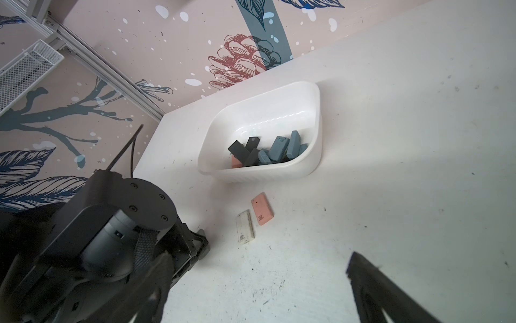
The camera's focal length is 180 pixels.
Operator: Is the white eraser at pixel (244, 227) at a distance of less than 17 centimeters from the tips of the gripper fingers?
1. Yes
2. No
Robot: 2
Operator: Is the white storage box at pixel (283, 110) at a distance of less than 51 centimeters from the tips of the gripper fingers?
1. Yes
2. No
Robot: 1
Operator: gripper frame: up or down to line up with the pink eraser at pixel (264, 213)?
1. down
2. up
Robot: 1
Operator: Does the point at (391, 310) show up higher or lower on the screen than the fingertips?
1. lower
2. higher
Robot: 1
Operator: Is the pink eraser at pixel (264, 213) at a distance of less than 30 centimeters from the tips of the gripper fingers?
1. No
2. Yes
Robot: 2
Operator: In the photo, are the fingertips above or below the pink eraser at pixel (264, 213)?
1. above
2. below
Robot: 2
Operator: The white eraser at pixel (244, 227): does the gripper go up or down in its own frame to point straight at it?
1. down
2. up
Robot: 1
